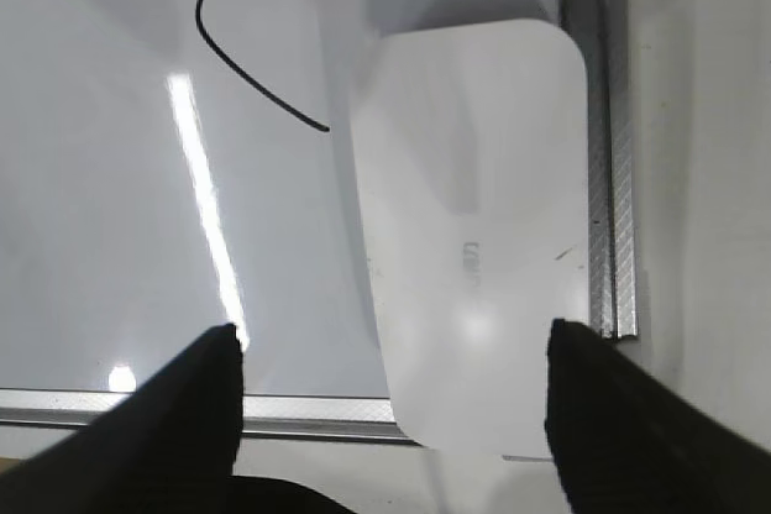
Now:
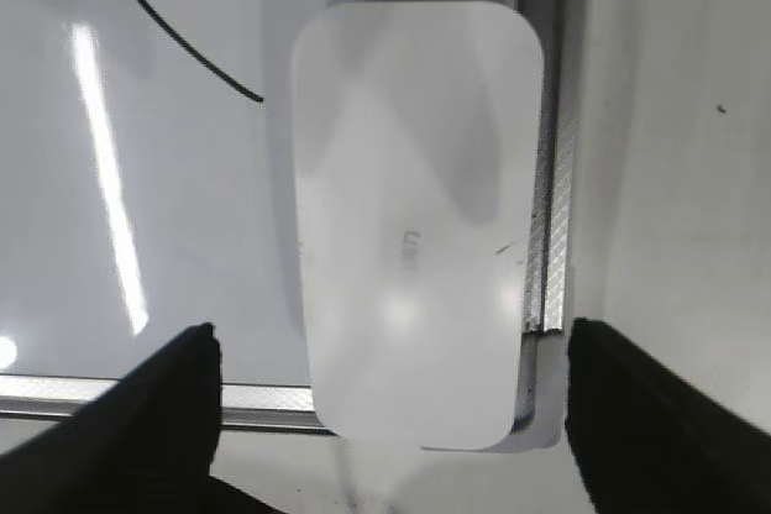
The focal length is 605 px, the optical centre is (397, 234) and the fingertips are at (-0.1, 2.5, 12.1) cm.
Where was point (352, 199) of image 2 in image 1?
[413, 215]
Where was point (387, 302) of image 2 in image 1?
[456, 310]
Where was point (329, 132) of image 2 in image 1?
[386, 154]
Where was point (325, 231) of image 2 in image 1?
[390, 246]
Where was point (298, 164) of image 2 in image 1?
[361, 185]
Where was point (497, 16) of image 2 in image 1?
[538, 34]
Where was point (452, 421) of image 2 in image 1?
[528, 427]
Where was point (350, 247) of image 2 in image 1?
[415, 260]
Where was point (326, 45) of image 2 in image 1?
[379, 74]
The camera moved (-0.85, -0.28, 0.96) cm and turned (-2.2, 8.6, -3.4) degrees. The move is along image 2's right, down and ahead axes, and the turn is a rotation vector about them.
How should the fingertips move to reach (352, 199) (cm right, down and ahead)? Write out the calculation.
In image 1: (413, 215)
Lens distortion: small
Corrected for the turn = (413, 215) rotated by (2.2, -8.6, 3.4) degrees = (324, 190)
Disparity in x = 324 − 352 = -28 px
Pixels from centre = 324 − 397 = -73 px
Depth = (focal length × move right − pixels from centre × move ahead) ÷ disparity = (605 × (-0.85) − (-73) × 0.96) ÷ (-28) = (-514.25 − (-70.08)) ÷ (-28) = -444.17 ÷ (-28) = 15.9 cm
Right of the camera = (x − centre x) × depth ÷ focal length = (352 − 397) × 15.9 ÷ 605 = -1.2 cm
Down from the camera = (y − centre y) × depth ÷ focal length = (199 − 234) × 15.9 ÷ 605 = -0.9 cm
Offset = (right, down, depth) − fingertips = (-1.2, -0.9, 15.9) − (-0.1, 2.5, 12.1) = (-1.1, -3.4, 3.8) cm
Between the fingers? no
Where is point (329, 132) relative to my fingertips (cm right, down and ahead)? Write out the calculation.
In image 1: (386, 154)
Lens distortion: small
Corrected for the turn = (386, 154) rotated by (2.2, -8.6, 3.4) degrees = (300, 126)
Disparity in x = 300 − 329 = -29 px
Pixels from centre = 300 − 397 = -97 px
Depth = (focal length × move right − pixels from centre × move ahead) ÷ disparity = (605 × (-0.85) − (-97) × 0.96) ÷ (-29) = (-514.25 − (-93.12)) ÷ (-29) = -421.13 ÷ (-29) = 14.5 cm
Right of the camera = (x − centre x) × depth ÷ focal length = (329 − 397) × 14.5 ÷ 605 = -1.6 cm
Down from the camera = (y − centre y) × depth ÷ focal length = (132 − 234) × 14.5 ÷ 605 = -2.4 cm
Offset = (right, down, depth) − fingertips = (-1.6, -2.4, 14.5) − (-0.1, 2.5, 12.1) = (-1.5, -4.9, 2.4) cm
Between the fingers? no
